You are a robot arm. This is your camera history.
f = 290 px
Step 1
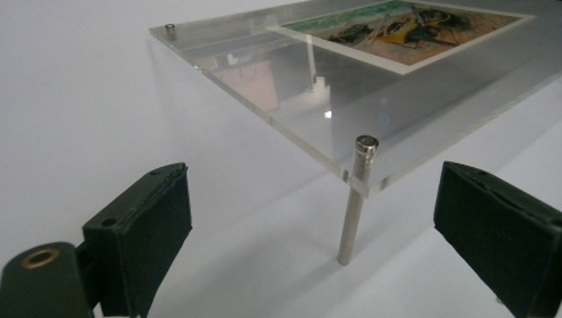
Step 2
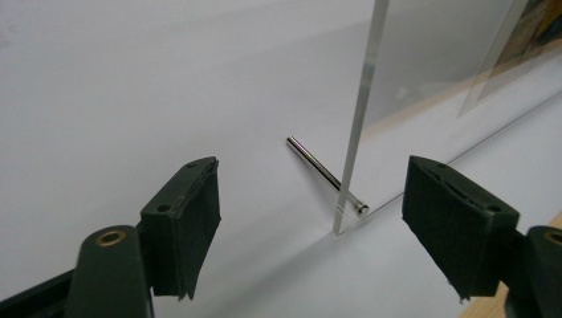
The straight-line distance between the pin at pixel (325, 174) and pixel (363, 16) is 215 mm.
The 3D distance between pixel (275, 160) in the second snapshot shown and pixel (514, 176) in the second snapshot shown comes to 163 mm.
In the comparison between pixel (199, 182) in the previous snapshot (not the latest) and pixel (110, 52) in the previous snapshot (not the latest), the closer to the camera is pixel (199, 182) in the previous snapshot (not the latest).
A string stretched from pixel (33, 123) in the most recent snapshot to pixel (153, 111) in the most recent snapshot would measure 72 mm.
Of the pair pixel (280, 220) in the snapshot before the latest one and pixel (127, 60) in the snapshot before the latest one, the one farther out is pixel (127, 60) in the snapshot before the latest one.
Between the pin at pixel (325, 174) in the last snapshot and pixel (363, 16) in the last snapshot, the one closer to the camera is the pin at pixel (325, 174) in the last snapshot.
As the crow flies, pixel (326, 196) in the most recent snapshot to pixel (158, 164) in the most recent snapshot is 103 mm.
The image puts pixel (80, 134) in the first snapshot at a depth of 173 mm.
